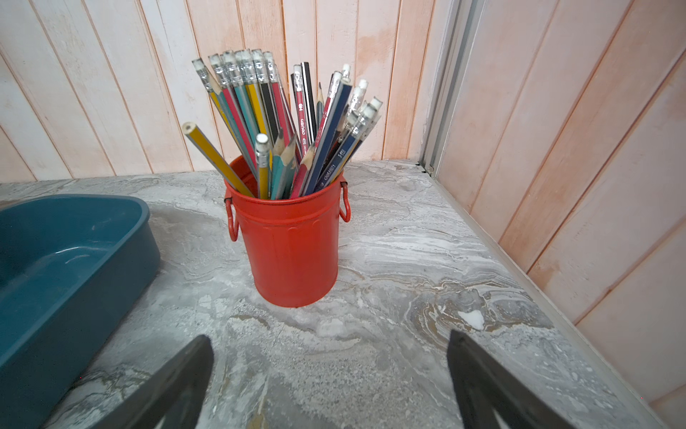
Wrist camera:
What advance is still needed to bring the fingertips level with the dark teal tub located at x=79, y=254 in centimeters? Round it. 17
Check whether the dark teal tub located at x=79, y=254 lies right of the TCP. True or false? false
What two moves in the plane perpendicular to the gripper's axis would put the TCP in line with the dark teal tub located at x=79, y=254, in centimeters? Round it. left: 28; down: 8
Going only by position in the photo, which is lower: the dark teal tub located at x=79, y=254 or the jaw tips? the jaw tips
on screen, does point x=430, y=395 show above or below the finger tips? below
